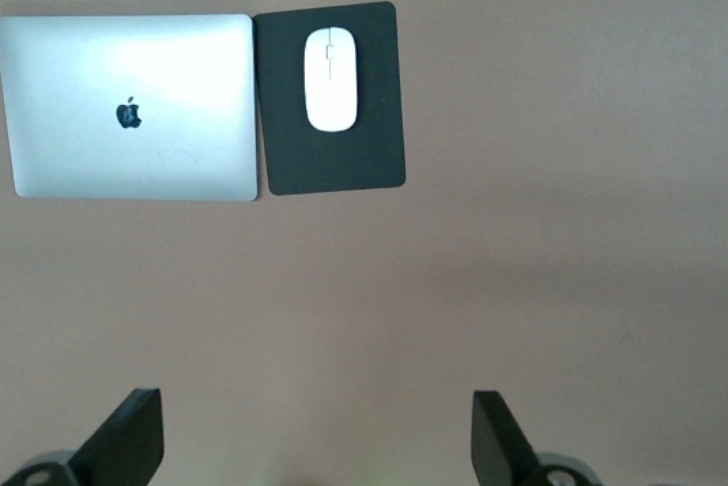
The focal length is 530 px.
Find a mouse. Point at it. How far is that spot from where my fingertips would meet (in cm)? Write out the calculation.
Where the fingertips would meet: pixel (316, 417), depth ≈ 16.4 cm
Mouse: pixel (328, 55), depth ≈ 59.2 cm
Forward = object depth − fingertip depth = 59.2 − 16.4 = 42.8 cm
Right of the fingertips ≈ -1.4 cm
Down from the fingertips ≈ -24.5 cm
Distance = √(forward² + right² + down²) = √(42.8² + (-1.4)² + (-24.5)²) = 49.3 cm
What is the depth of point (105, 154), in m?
0.63
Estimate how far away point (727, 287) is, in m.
0.63
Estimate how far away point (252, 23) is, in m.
0.59
